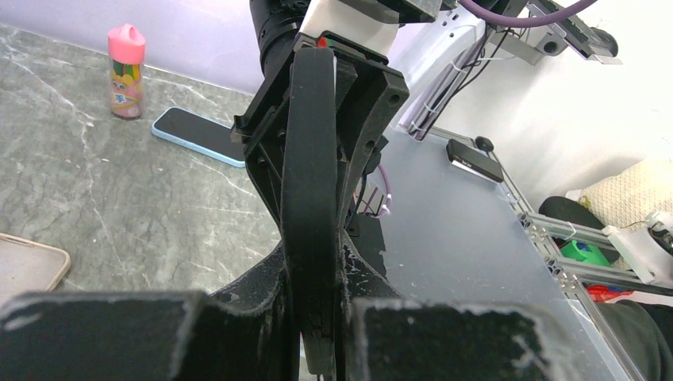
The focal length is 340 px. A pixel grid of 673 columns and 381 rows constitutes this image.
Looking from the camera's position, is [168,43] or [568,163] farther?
[568,163]

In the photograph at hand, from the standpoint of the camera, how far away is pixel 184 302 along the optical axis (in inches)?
1.37

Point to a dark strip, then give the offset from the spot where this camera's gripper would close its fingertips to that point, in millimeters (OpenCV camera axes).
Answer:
(309, 182), offset (1, -19, -77)

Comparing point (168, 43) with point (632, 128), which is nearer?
point (168, 43)

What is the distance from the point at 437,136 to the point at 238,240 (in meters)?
0.632

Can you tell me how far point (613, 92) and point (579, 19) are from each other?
2.251 ft

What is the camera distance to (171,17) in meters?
0.621

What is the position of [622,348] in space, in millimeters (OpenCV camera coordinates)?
(498, 271, 588)

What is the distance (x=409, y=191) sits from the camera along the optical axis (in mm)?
670

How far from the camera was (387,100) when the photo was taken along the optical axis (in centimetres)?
20.1

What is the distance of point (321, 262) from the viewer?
73 millimetres

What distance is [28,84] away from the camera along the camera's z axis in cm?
48.8

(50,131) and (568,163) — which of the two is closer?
(50,131)

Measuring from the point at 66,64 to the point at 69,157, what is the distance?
220mm

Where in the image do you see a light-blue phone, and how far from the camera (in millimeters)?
(198, 136), 533 millimeters

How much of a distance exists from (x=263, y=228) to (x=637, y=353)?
76.6 cm

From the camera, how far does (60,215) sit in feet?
1.241

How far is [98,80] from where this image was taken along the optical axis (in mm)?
550

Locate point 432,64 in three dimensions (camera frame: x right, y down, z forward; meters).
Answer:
(0.125, -0.166, 0.444)
